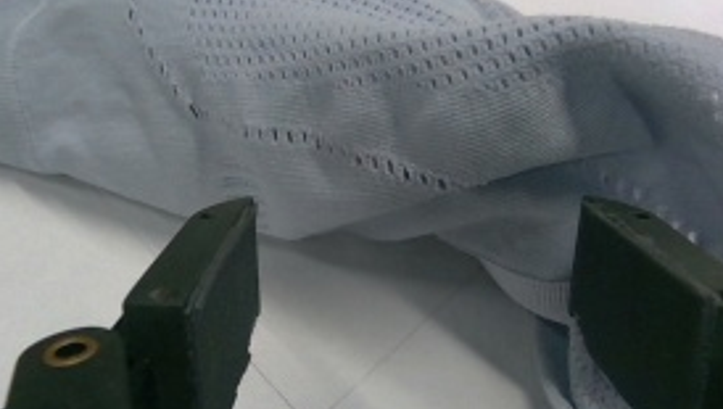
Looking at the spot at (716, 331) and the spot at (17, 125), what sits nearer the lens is the spot at (716, 331).
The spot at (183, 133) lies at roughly 17.3 centimeters from the camera.
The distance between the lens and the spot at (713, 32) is 28.7 centimeters.
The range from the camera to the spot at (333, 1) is 16.3 centimeters.
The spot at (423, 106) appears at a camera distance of 14.1 centimeters.
